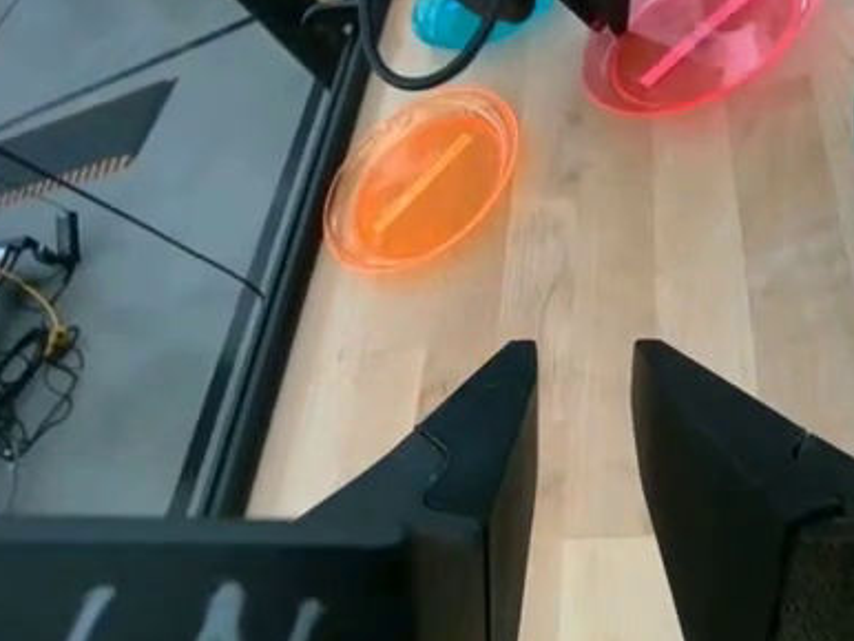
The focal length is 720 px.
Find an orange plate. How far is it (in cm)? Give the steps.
Location: (425, 173)
Opposite edges: (341, 261), (500, 101)
Size in the image = √((500 - 341)² + (261 - 101)²) = 226 px
True size ≈ 16.1 cm
Depth = focal length · true size / size in the image = 720 · 16.1 / 226 = 51.3 cm
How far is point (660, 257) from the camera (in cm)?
38.8
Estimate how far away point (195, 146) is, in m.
2.747
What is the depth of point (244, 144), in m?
2.591
